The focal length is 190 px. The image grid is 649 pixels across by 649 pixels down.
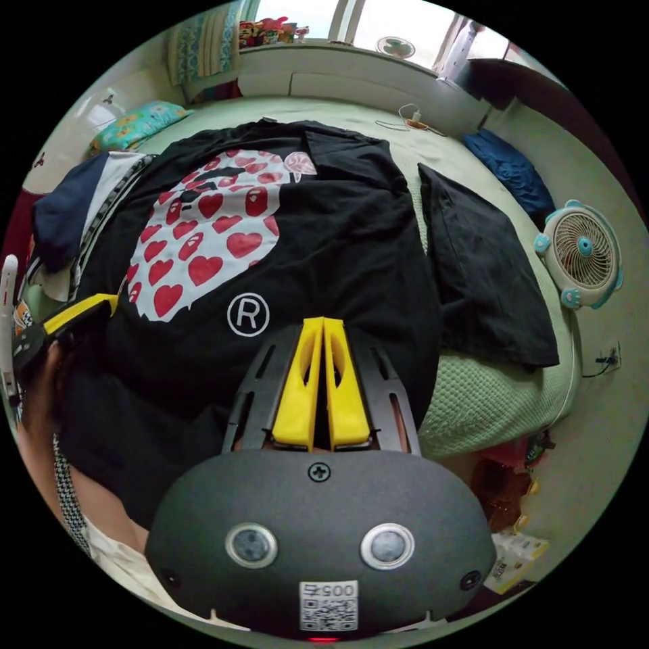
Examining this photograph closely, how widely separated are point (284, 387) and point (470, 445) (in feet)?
0.793

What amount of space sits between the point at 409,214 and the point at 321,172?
0.130m

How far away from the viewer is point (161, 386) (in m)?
0.122

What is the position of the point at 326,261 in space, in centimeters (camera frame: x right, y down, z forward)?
(-0.1, -5.9, 16.5)

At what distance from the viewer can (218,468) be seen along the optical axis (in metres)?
0.041

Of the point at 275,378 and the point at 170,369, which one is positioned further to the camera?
the point at 170,369

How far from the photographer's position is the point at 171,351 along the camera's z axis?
0.128 m

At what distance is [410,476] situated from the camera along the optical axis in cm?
4.2

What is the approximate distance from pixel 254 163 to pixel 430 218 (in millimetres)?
276

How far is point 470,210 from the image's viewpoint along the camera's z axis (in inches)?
8.22

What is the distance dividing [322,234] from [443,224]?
0.147m

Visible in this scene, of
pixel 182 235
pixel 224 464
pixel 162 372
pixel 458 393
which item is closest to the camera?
pixel 224 464

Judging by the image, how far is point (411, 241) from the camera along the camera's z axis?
0.180 meters

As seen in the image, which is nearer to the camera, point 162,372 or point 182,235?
point 162,372

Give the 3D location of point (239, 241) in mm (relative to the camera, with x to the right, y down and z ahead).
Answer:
(-90, -88, 169)

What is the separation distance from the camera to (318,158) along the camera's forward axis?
21.7 cm

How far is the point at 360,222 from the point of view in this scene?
0.179 m

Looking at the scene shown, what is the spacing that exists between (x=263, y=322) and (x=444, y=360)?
0.162m

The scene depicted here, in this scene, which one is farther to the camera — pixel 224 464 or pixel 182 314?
pixel 182 314

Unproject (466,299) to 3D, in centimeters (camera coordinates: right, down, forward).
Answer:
(12.7, -2.5, 14.4)

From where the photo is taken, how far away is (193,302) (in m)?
0.143

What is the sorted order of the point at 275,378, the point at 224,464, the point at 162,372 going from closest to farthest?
the point at 224,464 → the point at 275,378 → the point at 162,372

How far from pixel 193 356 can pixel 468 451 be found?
12.69 inches
